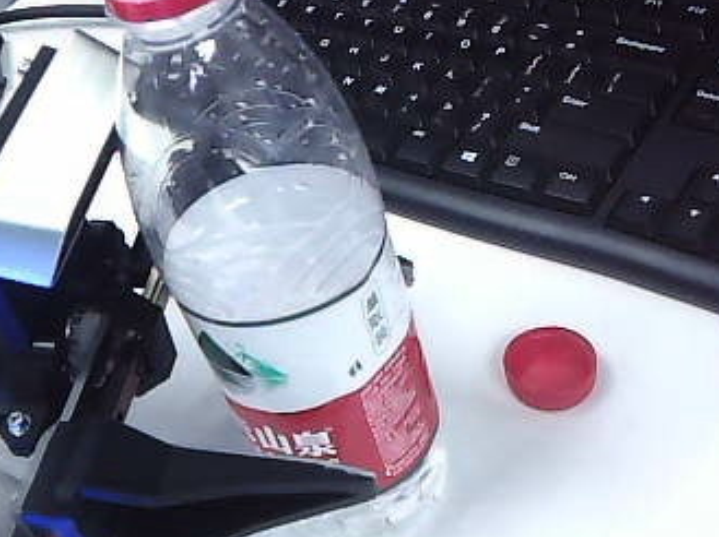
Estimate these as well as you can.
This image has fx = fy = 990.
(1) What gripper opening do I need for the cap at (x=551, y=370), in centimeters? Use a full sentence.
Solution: The cap at (x=551, y=370) is approximately 3.3 centimeters in width.
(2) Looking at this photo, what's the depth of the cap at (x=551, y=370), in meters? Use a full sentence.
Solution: The camera is separated from the cap at (x=551, y=370) by 0.364 meters.
